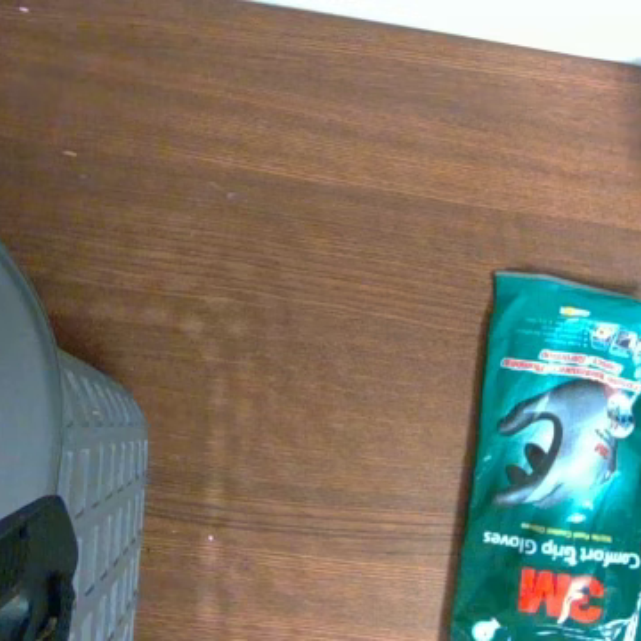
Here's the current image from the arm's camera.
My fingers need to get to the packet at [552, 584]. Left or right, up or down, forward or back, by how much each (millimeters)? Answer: right by 133, down by 271 and forward by 211
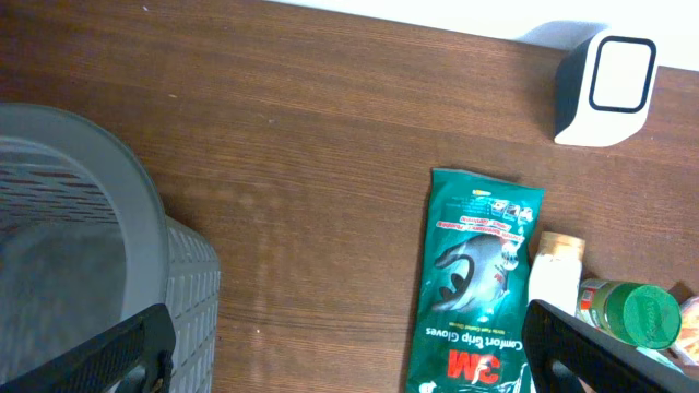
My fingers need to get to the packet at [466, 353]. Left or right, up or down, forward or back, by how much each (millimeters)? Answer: right by 134, down by 266 and forward by 215
